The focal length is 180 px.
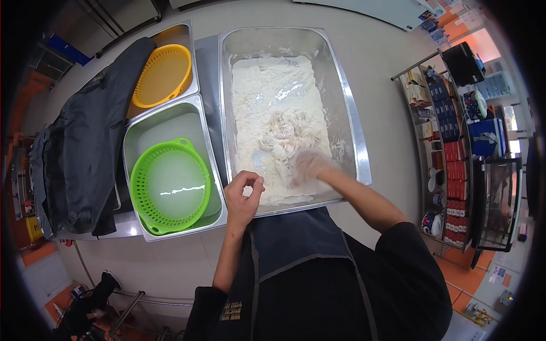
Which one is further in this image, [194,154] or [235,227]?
[194,154]

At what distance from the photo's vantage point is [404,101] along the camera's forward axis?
1487mm

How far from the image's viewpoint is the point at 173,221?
41.9 centimetres

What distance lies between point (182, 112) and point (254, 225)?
13.60 inches

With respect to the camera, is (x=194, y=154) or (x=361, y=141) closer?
(x=194, y=154)

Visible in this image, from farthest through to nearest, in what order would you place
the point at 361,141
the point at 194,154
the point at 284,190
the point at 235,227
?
1. the point at 361,141
2. the point at 284,190
3. the point at 194,154
4. the point at 235,227

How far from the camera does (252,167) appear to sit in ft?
1.709

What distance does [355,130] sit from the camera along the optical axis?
0.567m

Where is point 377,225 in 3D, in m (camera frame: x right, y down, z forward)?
(0.228, 0.106, 0.322)

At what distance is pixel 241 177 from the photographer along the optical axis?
0.321 m

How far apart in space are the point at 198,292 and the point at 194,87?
1.605ft

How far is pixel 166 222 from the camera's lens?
15.37 inches

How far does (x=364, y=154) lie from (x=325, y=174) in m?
0.307

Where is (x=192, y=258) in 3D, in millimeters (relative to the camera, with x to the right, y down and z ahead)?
(-724, 738, 1344)

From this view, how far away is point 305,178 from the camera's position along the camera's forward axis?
0.414 m

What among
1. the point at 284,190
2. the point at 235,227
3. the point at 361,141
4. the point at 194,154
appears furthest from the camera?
the point at 361,141

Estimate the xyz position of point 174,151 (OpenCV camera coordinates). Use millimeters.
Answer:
(-267, -69, 422)

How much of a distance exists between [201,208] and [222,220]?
7.0 cm

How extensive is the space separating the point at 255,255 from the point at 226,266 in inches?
4.15

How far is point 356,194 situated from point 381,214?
0.073 m

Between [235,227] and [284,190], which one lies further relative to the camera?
[284,190]

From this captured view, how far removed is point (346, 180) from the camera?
14.13 inches

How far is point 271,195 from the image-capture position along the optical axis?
1.633ft
